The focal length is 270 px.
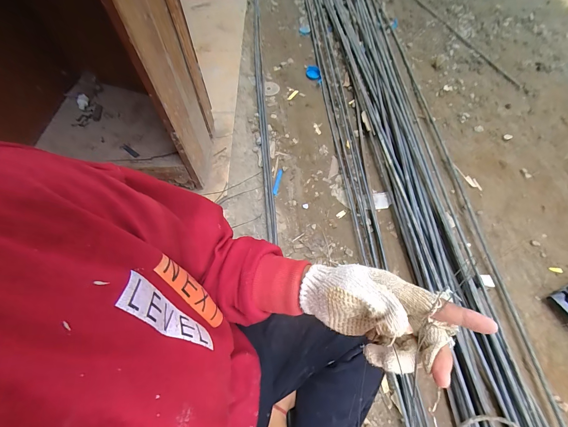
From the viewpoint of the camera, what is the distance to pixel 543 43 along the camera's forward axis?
44.56 inches

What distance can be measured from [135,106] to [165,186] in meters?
0.71

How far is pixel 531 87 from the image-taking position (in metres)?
1.02

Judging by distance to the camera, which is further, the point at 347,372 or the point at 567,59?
the point at 567,59

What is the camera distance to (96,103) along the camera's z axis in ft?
2.85

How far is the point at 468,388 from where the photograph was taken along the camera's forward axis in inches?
21.82

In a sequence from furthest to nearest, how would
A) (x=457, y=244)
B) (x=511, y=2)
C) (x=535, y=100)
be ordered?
(x=511, y=2) > (x=535, y=100) > (x=457, y=244)

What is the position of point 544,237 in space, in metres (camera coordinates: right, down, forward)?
(0.721, 0.066, 0.751)

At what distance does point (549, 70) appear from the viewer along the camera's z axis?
105.9 centimetres

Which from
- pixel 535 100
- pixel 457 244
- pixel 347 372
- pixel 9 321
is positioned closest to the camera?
pixel 9 321

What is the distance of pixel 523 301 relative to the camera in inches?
27.32

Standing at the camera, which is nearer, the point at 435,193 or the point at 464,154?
the point at 435,193

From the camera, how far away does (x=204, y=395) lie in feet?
0.76

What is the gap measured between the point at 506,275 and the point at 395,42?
97.6 cm

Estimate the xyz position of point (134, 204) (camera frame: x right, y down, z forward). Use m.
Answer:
(-0.122, -0.007, 0.222)

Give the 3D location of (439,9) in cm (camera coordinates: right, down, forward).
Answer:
(71.1, -93.1, 124.7)

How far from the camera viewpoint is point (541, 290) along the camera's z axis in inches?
27.56

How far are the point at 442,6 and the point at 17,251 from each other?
5.652 ft

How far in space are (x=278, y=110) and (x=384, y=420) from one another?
958 millimetres

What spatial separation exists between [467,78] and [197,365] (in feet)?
4.29

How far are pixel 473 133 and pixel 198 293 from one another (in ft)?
3.49

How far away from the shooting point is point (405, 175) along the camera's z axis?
2.693ft
